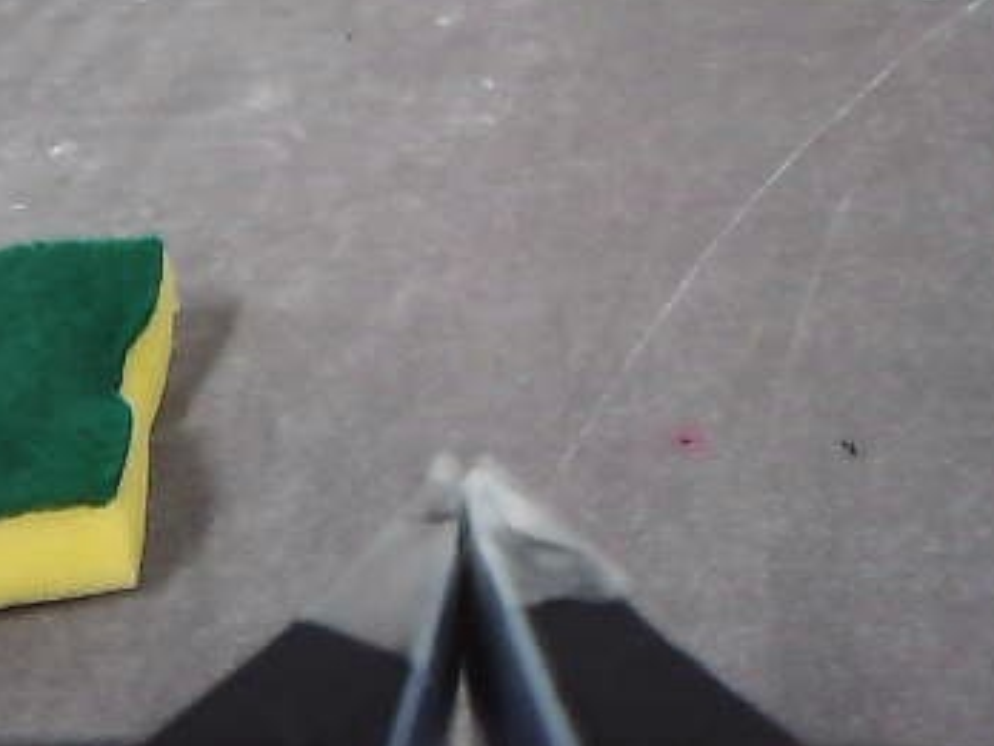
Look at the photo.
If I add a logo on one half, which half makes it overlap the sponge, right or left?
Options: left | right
left
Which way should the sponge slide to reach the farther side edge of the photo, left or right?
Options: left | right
right
